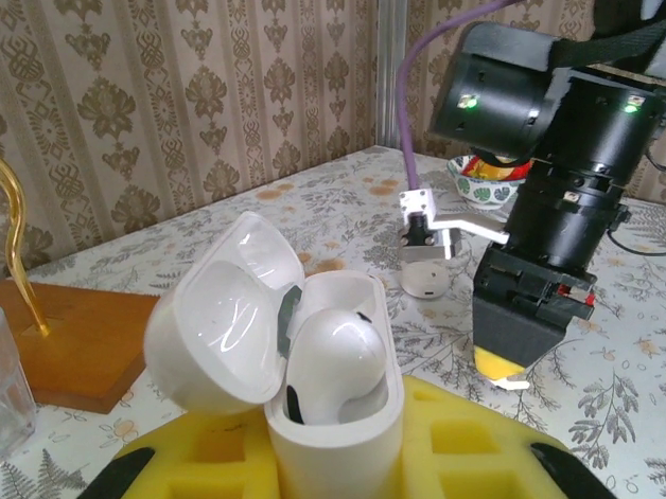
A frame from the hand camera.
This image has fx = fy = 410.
Prompt: quick q: pixel 89,393 under 44 centimeters from the cam?
Response: Yes.

Prompt: Depth to pixel 610,212, please.
Response: 24.2 centimeters.

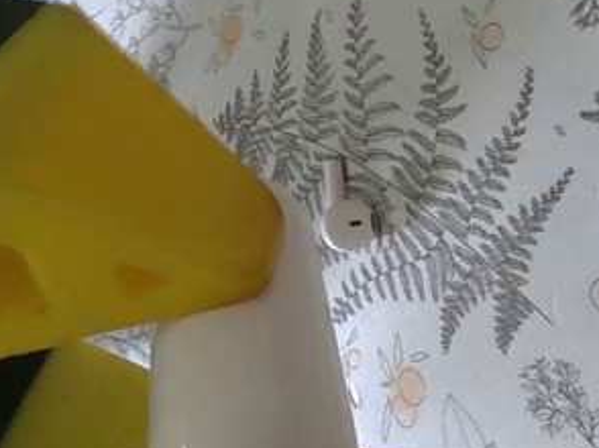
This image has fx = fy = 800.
Prompt: quick q: pixel 1,381 under 30 centimeters from the cam?
Response: Yes.

Prompt: Depth to pixel 496,324, please.
Response: 21.0 centimeters.

